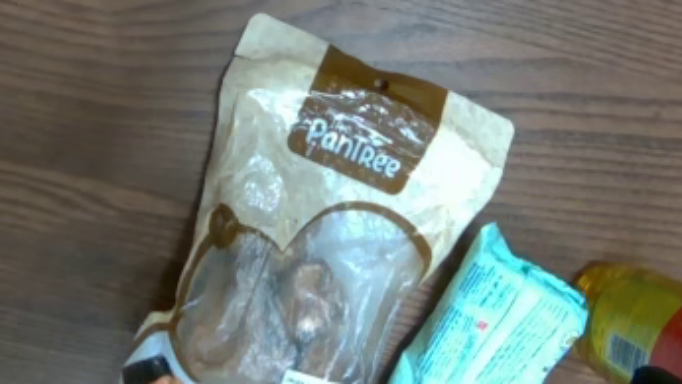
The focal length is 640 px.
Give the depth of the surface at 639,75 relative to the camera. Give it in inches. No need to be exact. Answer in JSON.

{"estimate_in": 15}

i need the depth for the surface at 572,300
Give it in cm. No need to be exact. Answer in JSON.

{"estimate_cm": 35}

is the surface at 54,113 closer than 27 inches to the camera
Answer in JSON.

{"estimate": true}

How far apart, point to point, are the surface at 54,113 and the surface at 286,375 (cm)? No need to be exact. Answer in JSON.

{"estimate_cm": 18}

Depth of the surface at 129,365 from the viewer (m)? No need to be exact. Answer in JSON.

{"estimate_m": 0.31}

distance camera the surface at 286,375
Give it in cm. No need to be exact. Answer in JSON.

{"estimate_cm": 32}

